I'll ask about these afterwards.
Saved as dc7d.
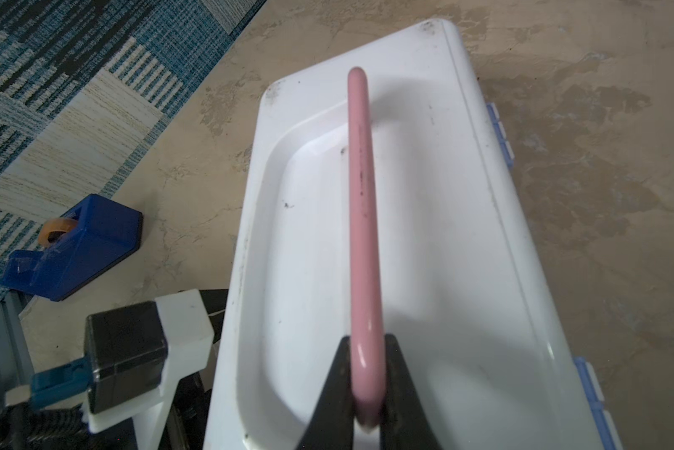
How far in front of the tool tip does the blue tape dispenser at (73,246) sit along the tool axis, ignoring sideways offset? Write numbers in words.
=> nine inches
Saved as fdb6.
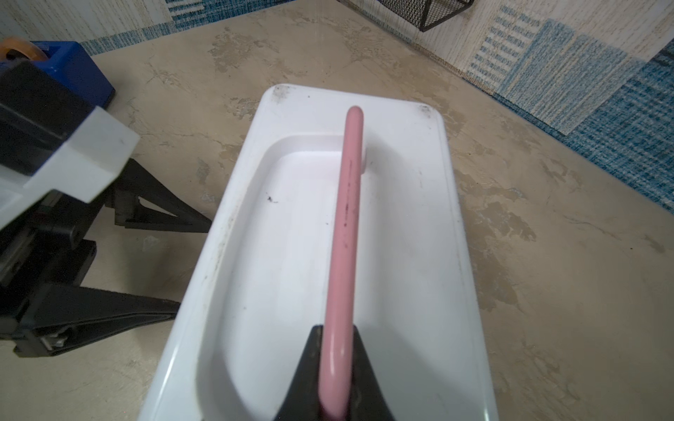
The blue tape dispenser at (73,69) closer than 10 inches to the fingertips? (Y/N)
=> N
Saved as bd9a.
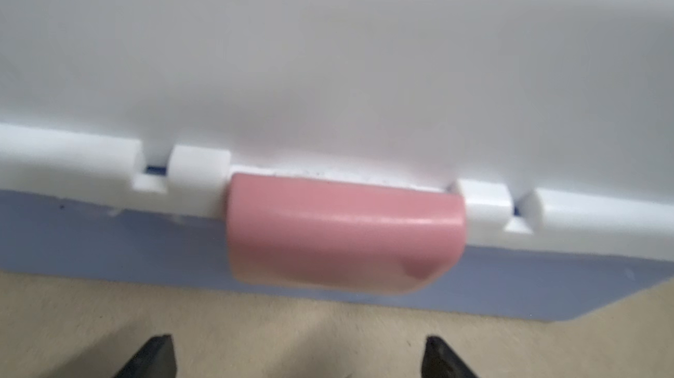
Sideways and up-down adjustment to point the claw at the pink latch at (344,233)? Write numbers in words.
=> right: zero inches, then up: two inches
